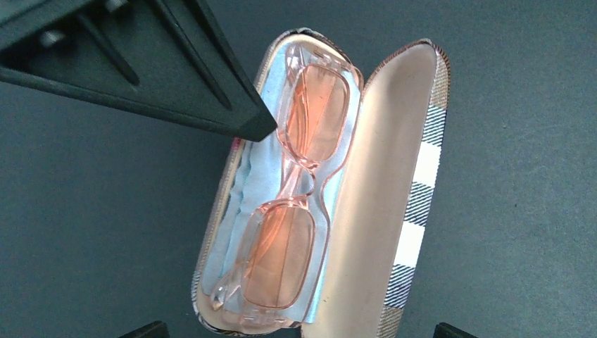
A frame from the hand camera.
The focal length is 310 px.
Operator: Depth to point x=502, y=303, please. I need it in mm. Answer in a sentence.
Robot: Point x=502, y=303 sits 146 mm from the camera.
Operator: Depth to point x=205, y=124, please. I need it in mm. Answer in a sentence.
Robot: Point x=205, y=124 sits 126 mm from the camera.
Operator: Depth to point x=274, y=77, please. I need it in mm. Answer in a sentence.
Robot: Point x=274, y=77 sits 152 mm from the camera.
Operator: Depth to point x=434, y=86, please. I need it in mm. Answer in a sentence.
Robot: Point x=434, y=86 sits 129 mm from the camera.
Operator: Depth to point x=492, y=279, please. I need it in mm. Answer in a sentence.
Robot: Point x=492, y=279 sits 150 mm from the camera.
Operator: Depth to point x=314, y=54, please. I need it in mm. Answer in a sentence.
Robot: Point x=314, y=54 sits 158 mm from the camera.
